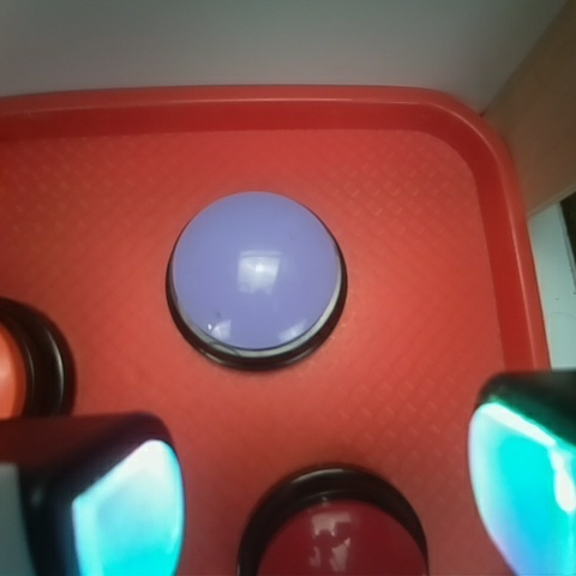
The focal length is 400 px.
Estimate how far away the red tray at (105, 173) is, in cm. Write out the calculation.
Real size ≈ 23.3 cm
Edges: (64, 331), (543, 331)
Apparent size = 543 - 64 = 479 px
Distance = focal length * real size / apparent size = 400 * 23.3 / 479 = 19.5 cm
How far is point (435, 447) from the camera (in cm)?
19.1
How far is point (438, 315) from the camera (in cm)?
20.6
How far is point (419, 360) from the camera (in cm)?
20.0
